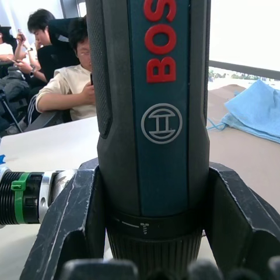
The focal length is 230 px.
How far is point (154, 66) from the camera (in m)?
0.061
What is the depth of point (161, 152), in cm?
6.6
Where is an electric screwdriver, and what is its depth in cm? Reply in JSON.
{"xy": [150, 116], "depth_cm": 6.4}
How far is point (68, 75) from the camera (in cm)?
113.3
